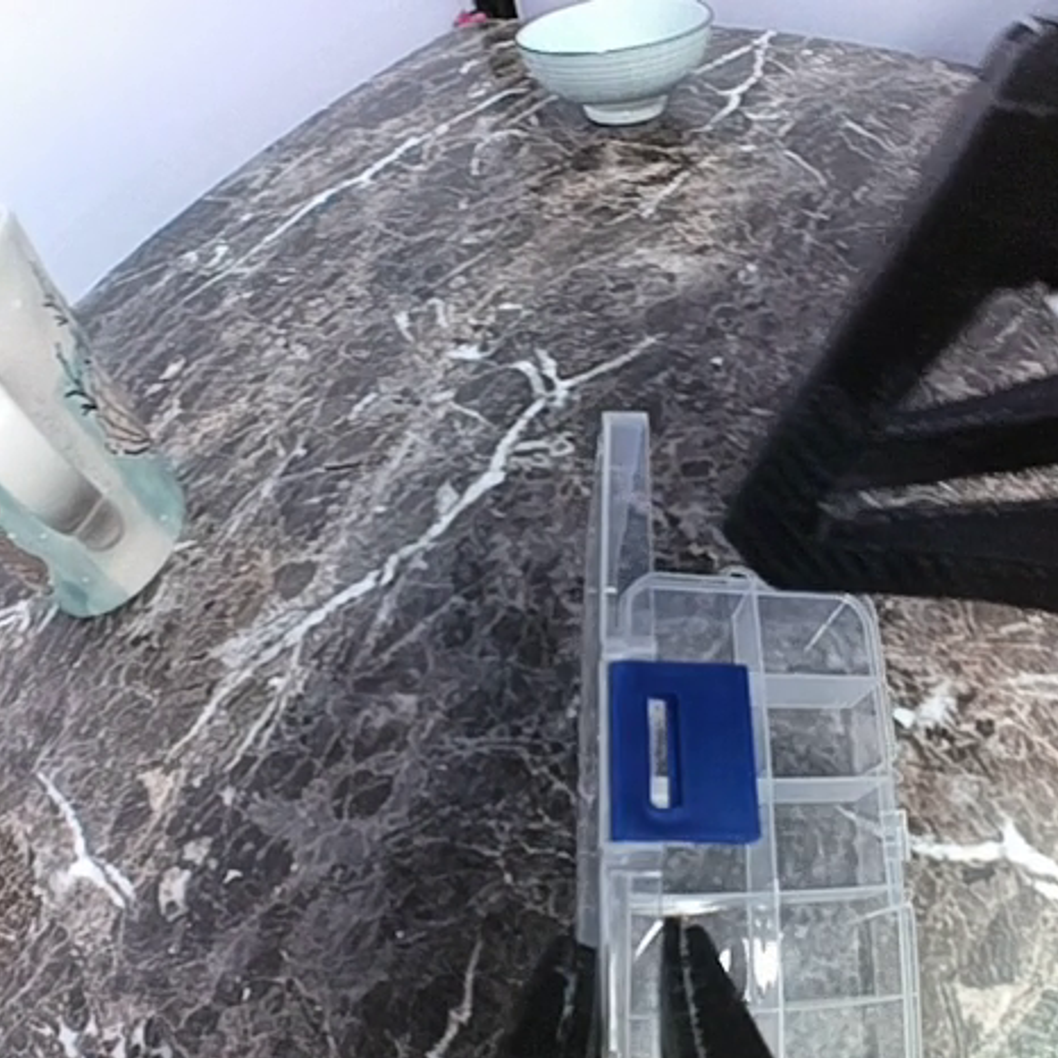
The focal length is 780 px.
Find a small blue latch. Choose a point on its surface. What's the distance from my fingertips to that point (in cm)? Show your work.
Where the fingertips would meet: at (630, 960), depth ≈ 9.2 cm
Small blue latch: at (709, 807), depth ≈ 9.6 cm
Ahead = object depth - fingertip depth = 9.6 - 9.2 = 0.4 cm
Right of the fingertips ≈ 1.0 cm
Down from the fingertips ≈ -2.1 cm
Straight-line distance = √(ahead² + right² + down²) = √(0.4² + 1.0² + (-2.1)²) = 2.4 cm
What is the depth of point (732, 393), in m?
0.27
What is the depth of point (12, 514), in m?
0.20
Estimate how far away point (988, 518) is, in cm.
8.8
